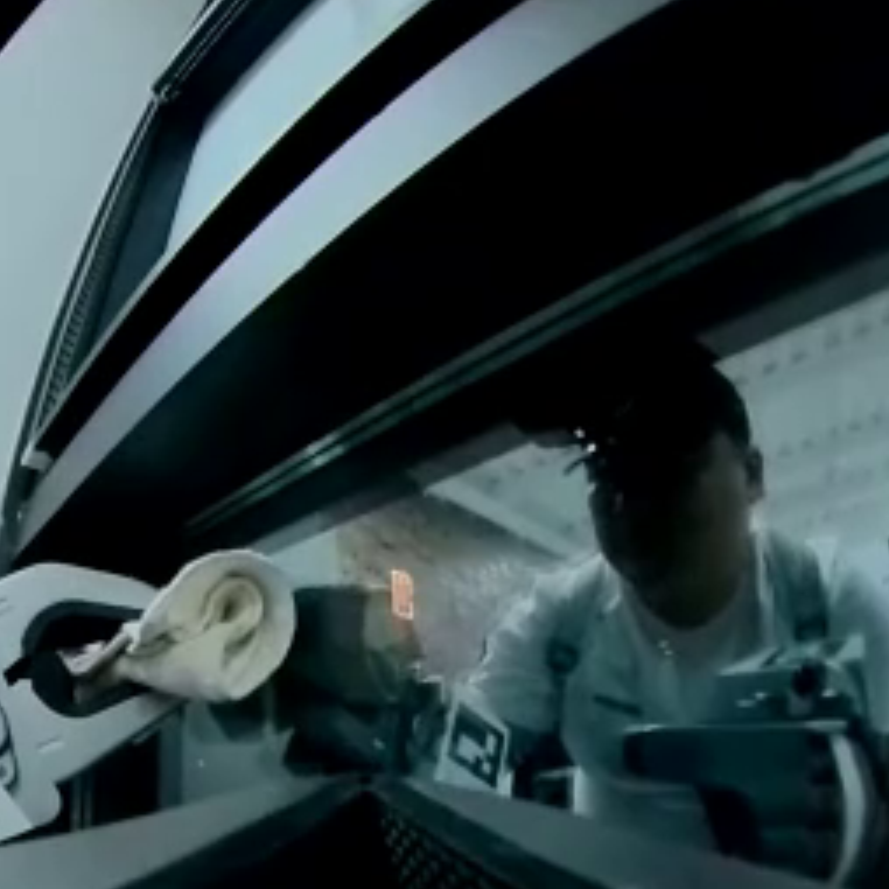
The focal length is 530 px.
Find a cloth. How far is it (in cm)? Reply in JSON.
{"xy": [204, 635], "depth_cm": 22.9}
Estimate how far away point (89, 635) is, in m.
0.25
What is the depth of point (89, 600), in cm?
24.1
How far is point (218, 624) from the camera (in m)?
0.23
